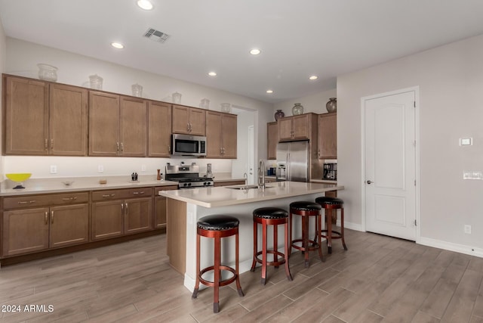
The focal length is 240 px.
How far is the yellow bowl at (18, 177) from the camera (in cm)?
315.4
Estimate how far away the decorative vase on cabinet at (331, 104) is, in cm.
528.1
